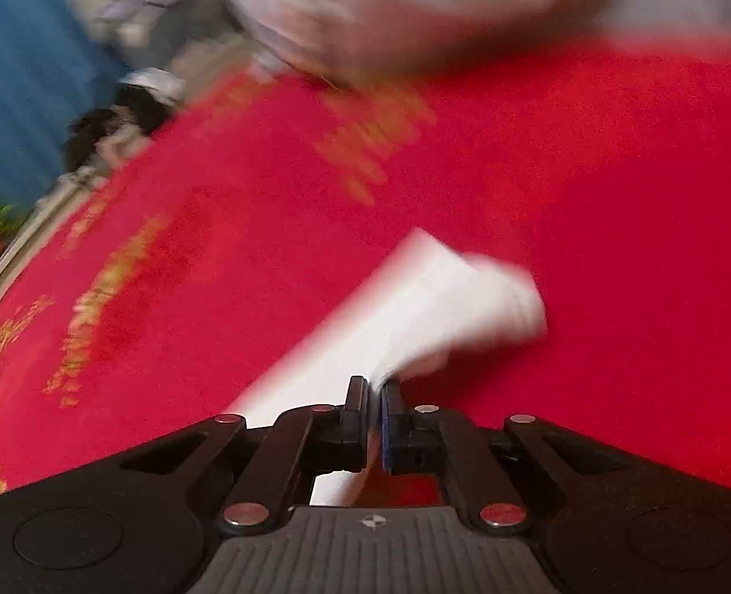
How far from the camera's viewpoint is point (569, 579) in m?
0.042

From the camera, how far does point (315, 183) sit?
1.322ft

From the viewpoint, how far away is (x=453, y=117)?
36.7cm

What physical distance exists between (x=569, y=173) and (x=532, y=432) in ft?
0.717

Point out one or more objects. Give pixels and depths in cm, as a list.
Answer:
- red bedspread (642,244): 18.9 cm

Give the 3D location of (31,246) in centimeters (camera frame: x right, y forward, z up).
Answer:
(-140.9, 143.7, 20.0)

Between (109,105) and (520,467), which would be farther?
(109,105)

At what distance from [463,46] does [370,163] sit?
19.4cm

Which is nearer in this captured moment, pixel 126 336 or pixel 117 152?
pixel 126 336

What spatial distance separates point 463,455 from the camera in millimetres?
76

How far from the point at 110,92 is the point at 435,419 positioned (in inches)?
96.31

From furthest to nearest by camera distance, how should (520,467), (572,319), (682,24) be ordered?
(682,24) → (572,319) → (520,467)

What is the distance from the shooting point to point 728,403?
12.1 cm

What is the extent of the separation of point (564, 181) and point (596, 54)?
0.208 metres

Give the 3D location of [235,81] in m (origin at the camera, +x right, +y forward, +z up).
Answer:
(-0.382, 1.128, 0.627)

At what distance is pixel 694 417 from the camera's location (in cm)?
12.7

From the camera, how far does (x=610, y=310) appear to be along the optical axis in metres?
0.177

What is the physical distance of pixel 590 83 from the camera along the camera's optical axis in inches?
11.95
